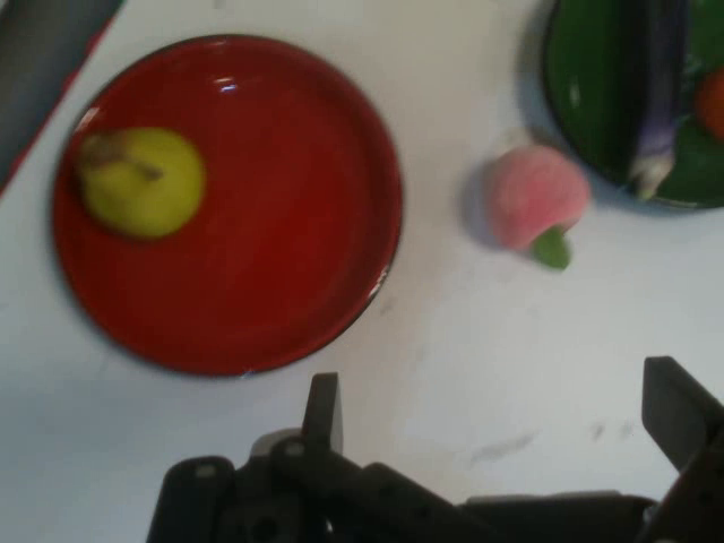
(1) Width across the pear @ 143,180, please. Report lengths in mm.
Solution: 83 millimetres
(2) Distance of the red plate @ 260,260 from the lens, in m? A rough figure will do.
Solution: 0.50 metres
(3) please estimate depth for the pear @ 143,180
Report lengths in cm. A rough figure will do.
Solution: 45 centimetres
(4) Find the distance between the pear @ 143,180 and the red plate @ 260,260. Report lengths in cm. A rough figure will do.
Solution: 10 centimetres
